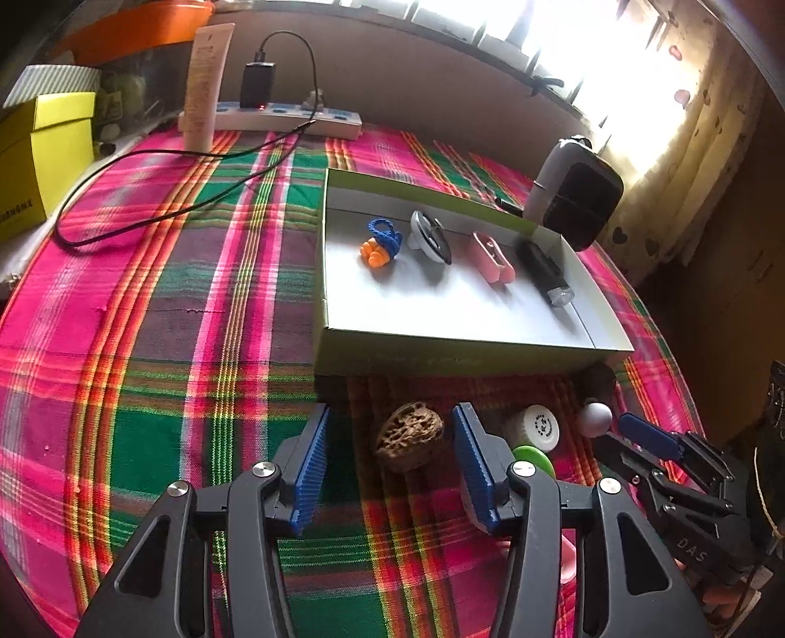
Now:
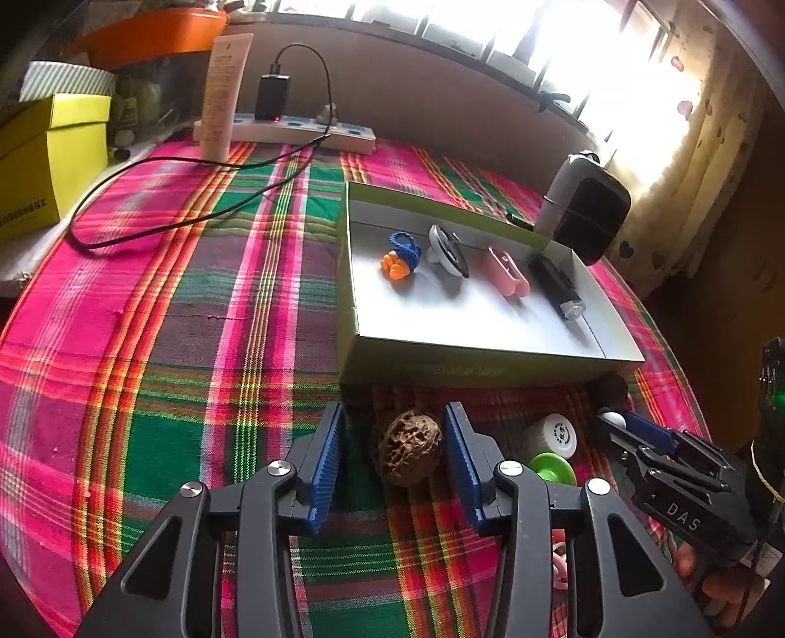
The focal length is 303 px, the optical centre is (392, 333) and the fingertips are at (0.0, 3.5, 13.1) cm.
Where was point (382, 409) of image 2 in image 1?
[358, 401]
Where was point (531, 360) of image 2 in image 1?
[516, 351]
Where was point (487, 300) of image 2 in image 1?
[470, 287]
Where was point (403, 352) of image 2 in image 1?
[376, 343]
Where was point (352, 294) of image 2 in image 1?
[323, 285]
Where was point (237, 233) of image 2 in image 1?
[217, 224]
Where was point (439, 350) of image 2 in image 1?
[417, 341]
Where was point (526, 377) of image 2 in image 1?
[510, 368]
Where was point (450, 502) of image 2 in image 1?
[427, 495]
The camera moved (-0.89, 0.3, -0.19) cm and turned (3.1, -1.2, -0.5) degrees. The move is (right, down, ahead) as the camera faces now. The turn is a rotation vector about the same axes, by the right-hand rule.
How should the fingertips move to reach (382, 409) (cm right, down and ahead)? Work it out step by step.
In image 1: (358, 401)
Lens distortion: small
Corrected for the turn = (358, 401) rotated by (-3.1, 1.2, 0.5) degrees = (363, 418)
Shift in x = 363 − 382 = -19 px
Pixels from centre = 363 − 392 = -29 px
Depth = (focal length × move right − pixels from centre × move ahead) ÷ shift = (303 × (-0.89) − (-29) × (-0.19)) ÷ (-19) = (-269.67 − 5.51) ÷ (-19) = -275.18 ÷ (-19) = 14.5 cm
Right of the camera = (x − centre x) × depth ÷ focal length = (382 − 392) × 14.5 ÷ 303 = -0.5 cm
Down from the camera = (y − centre y) × depth ÷ focal length = (409 − 333) × 14.5 ÷ 303 = 3.6 cm
From the fingertips = (right, down, depth) − fingertips = (-0.5, 3.6, 14.5) − (0.0, 3.5, 13.1) = (-0.5, 0.1, 1.4) cm
Would the fingertips close on that exact spot? maybe
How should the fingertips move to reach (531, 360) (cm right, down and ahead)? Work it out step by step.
In image 1: (516, 351)
Lens distortion: too large to triangulate
Estimated depth ≈ 14.3 cm
Right of the camera ≈ 7.1 cm
Down from the camera ≈ 1.4 cm
From the fingertips = (right, down, depth) − fingertips = (7.1, 1.4, 14.3) − (0.0, 3.5, 13.1) = (7.1, -2.1, 1.2) cm
Would the fingertips close on that exact spot? no
